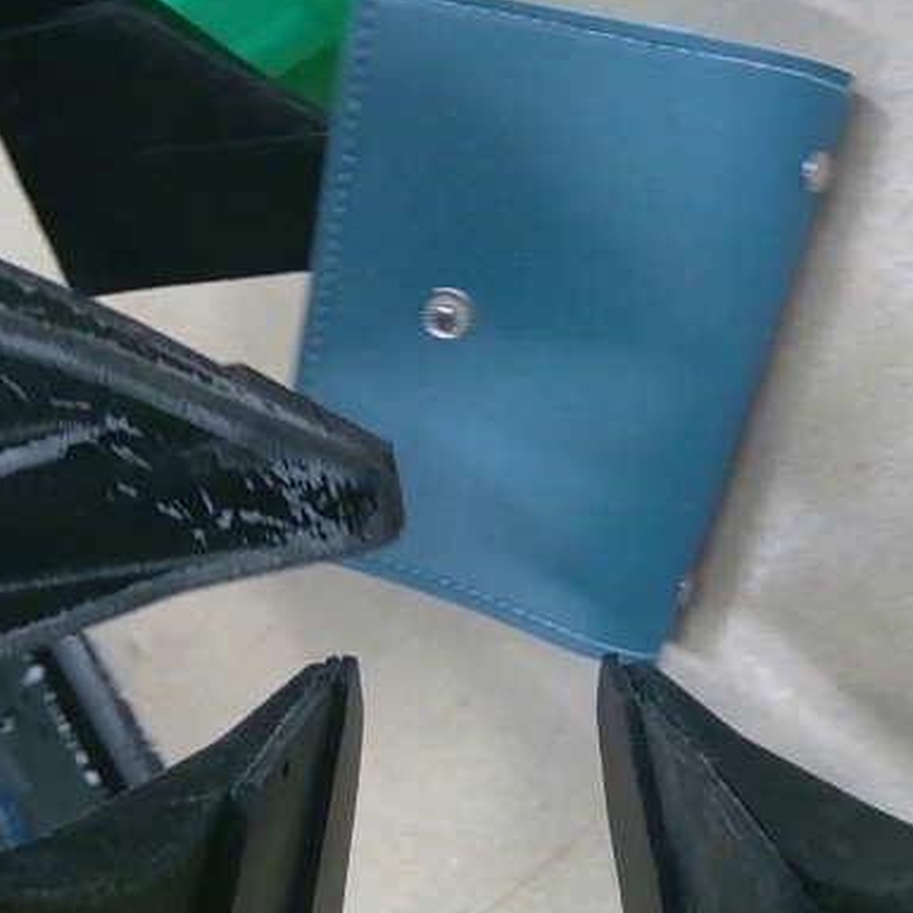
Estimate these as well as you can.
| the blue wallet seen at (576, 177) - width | 0.08m |
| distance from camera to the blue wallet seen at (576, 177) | 0.17m |
